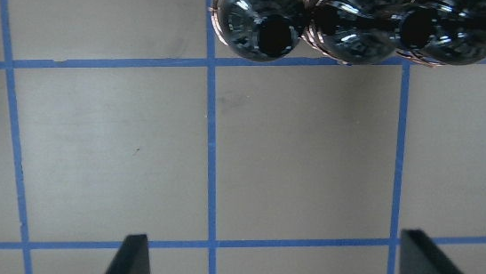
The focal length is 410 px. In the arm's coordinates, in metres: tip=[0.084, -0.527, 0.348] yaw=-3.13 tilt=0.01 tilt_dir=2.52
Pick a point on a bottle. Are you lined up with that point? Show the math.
Bottle: pixel (364, 20)
Where the gripper would land: (249, 103)
Gap right in the picture ≈ 0.083 m
Gap up in the picture ≈ 0.089 m
Picture right, in the arm's axes = (cos(yaw), sin(yaw)) = (cos(-3.13), sin(-3.13)) = (-1.000, -0.012)
Picture up, in the arm's axes = (-sin(yaw), cos(yaw)) = (0.012, -1.000)
Move = gap right × picture right + gap up × picture up = 0.083 × (-1.000, -0.012) + 0.089 × (0.012, -1.000) = (-0.082, -0.090) m
Target = tip + move = (0.084, -0.527) + (-0.082, -0.090) = (0.002, -0.617) m
Distance to move = √((-0.082)² + (-0.090)²) = 0.122 m
Lined up (within 0.02 m)? 0.122 ≥ 0.02, so no
